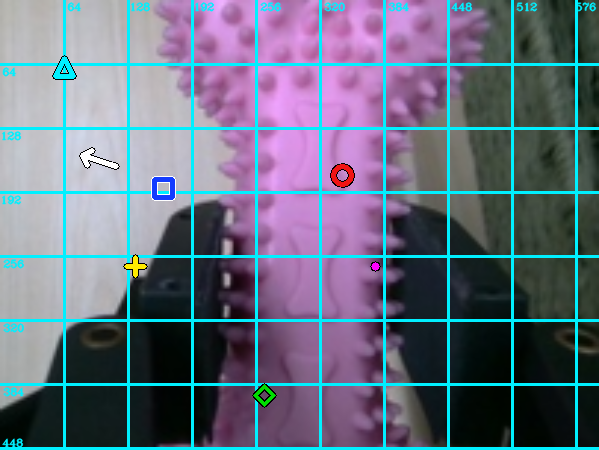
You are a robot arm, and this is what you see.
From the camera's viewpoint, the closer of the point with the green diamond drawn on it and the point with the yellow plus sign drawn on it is the point with the green diamond drawn on it.
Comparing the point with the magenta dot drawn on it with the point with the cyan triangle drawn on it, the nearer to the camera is the point with the magenta dot drawn on it.
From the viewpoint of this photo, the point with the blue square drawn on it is 9.8 inches away.
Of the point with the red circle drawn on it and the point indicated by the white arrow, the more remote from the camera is the point indicated by the white arrow.
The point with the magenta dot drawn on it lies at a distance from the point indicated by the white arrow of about 8.3 inches.
